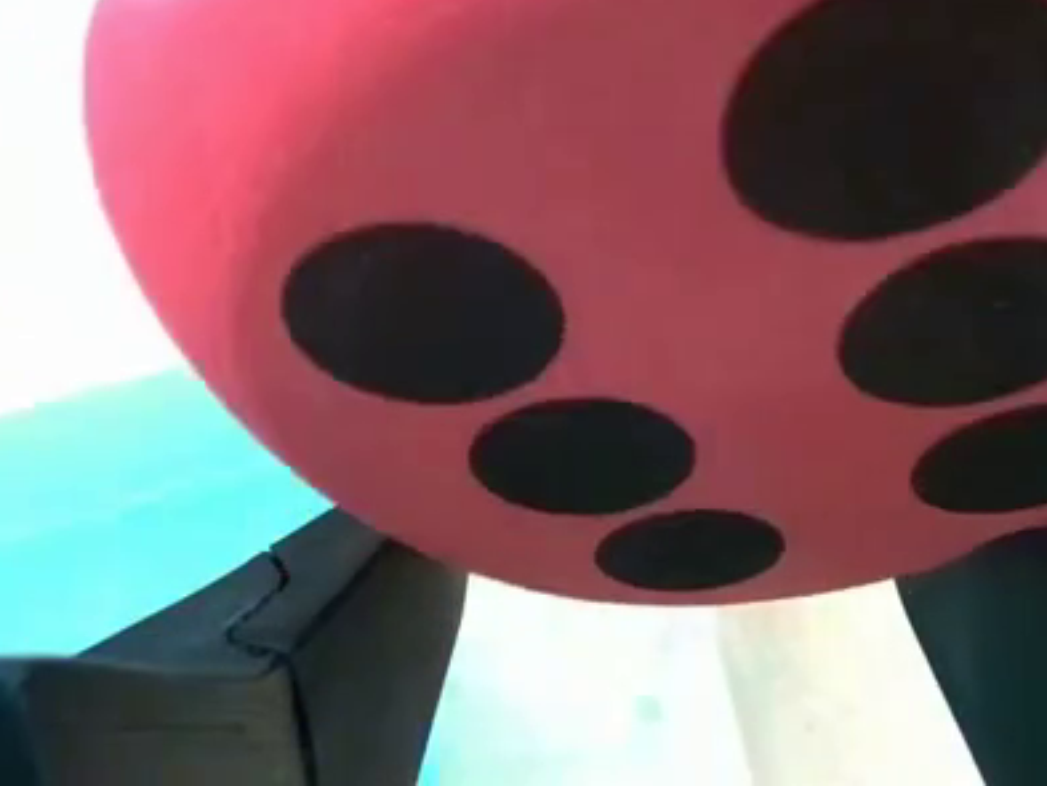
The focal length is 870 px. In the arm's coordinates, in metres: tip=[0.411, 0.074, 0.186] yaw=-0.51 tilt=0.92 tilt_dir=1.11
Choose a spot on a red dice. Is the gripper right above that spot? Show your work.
Red dice: at (763, 201)
Going straight down, the gripper lands at: (671, 697)
Error right in the picture ≈ 0.004 m
Error up in the picture ≈ -0.011 m, after correcting for the viewing angle (in raw pixels, the point is above the landing spot)
Picture right, in the arm's axes = (cos(yaw), sin(yaw)) = (cos(-0.51), sin(-0.51)) = (0.873, -0.488)
Picture up, in the arm's axes = (-sin(yaw), cos(yaw)) = (0.488, 0.873)
Move = error right × picture right + error up × picture up = 0.004 × (0.873, -0.488) + (-0.011) × (0.488, 0.873) = (-0.002, -0.012) m
Goal = tip + move = (0.411, 0.074) + (-0.002, -0.012) = (0.409, 0.062) m
Distance to move = √((-0.002)² + (-0.012)²) = 0.012 m
Lined up (within 0.02 m)? 0.012 < 0.02, so yes
